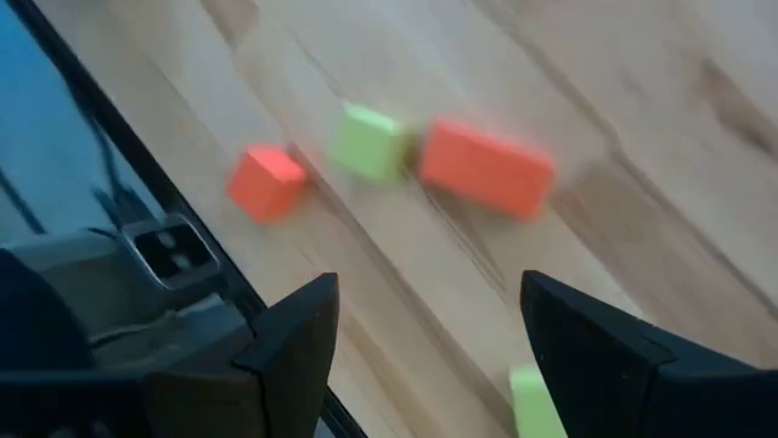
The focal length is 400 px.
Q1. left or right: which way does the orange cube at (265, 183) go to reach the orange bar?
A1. right

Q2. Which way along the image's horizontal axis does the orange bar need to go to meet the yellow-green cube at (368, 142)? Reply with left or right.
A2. left

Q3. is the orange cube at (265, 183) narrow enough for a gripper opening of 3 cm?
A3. No.

